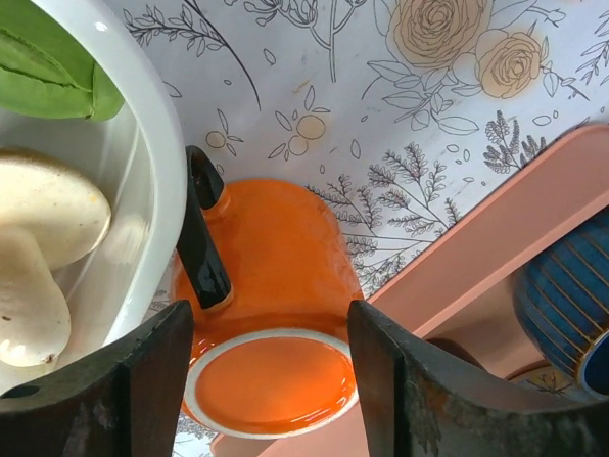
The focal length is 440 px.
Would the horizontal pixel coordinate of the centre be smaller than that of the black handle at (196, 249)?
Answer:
no
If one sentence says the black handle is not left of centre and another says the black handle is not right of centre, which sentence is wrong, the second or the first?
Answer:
the first
